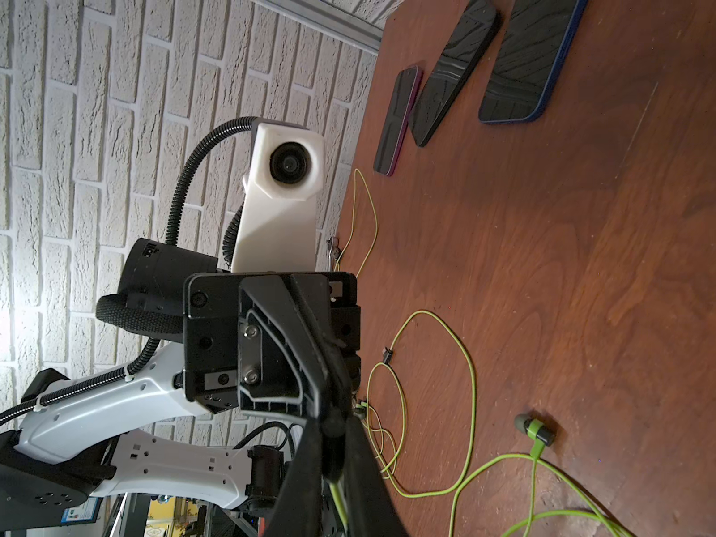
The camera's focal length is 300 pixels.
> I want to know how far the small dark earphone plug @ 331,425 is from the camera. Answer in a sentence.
The small dark earphone plug @ 331,425 sits 8.6cm from the camera.
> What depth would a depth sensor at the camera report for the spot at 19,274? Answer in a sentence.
The distance from the camera to the spot at 19,274 is 55.2cm.
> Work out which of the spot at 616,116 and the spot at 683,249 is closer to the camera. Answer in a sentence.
The spot at 616,116 and the spot at 683,249 differ in depth, and the closer of them is the spot at 683,249.
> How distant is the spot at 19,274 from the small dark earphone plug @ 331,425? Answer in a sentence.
Between the small dark earphone plug @ 331,425 and the spot at 19,274, the distance is 81.9cm.
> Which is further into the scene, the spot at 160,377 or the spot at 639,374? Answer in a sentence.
Ranking the spot at 160,377 and the spot at 639,374 by depth, the farther comes out as the spot at 160,377.
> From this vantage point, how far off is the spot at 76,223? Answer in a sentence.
The spot at 76,223 sits 56.0cm from the camera.
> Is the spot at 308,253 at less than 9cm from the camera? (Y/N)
N
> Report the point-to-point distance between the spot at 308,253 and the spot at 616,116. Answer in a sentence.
The spot at 616,116 lies at a distance from the spot at 308,253 of about 20.5cm.
